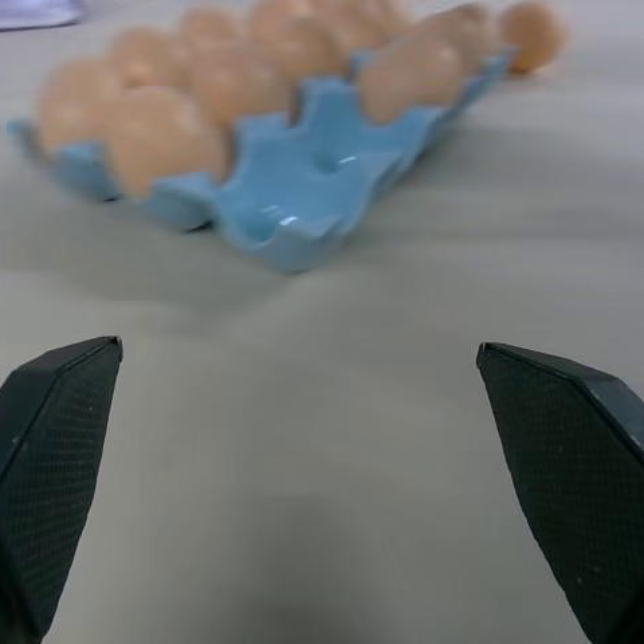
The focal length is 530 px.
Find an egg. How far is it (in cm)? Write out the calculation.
Pixel: (161, 134)
Opposite edges: (107, 150), (215, 125)
Span in the image = √((215 − 107)² + (150 − 125)²) = 111 px
Actual span ≈ 3.9 cm
Distance = focal length × actual span ÷ span in the image = 530 × 3.9 ÷ 111 = 18.6 cm
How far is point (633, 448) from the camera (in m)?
0.06
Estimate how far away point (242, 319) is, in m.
0.18
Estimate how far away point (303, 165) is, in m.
0.20
